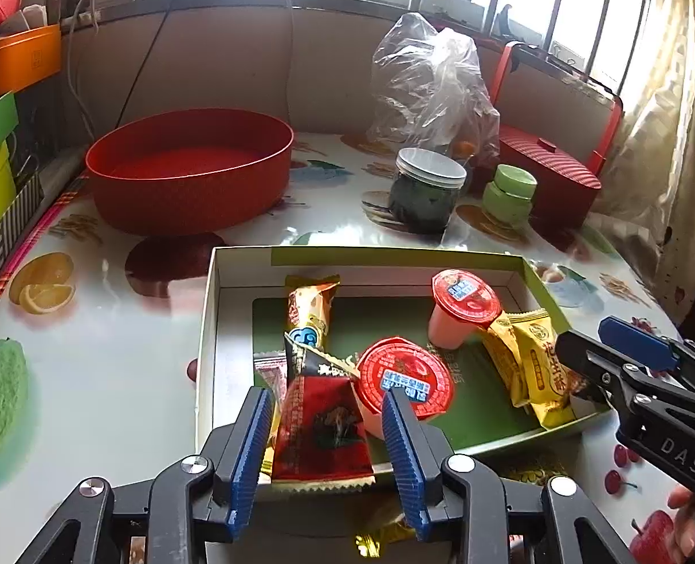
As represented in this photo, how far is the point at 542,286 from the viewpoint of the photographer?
24.8cm

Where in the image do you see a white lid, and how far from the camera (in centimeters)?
[433,166], 31.9 centimeters

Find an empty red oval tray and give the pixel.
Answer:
[189,176]

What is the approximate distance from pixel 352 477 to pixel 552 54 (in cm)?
77.5

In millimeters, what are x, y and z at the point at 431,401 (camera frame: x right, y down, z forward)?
(38, 53, 149)

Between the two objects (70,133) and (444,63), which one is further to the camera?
(70,133)

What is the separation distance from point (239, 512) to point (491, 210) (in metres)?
0.395

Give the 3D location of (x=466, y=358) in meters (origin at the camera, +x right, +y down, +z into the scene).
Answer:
(0.081, 0.050, 0.225)

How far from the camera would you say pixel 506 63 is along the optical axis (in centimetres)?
38.0

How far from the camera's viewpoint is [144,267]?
236mm

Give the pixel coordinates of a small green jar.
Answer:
(513, 196)

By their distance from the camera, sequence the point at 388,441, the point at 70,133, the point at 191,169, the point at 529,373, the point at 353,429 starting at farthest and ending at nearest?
the point at 70,133
the point at 191,169
the point at 529,373
the point at 353,429
the point at 388,441

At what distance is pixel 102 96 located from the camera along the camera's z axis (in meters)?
0.380

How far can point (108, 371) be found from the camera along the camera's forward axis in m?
0.168

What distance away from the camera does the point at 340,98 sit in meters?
0.491

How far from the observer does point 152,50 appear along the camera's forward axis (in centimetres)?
37.2

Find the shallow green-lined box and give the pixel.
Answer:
(212, 324)

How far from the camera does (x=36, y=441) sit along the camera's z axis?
12.2 cm

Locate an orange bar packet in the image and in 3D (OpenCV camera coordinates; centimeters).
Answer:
(312, 304), at (-2.0, 1.3, 20.4)

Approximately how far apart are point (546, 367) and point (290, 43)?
50.4 cm

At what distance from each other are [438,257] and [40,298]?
0.303 metres

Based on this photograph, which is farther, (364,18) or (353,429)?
(364,18)
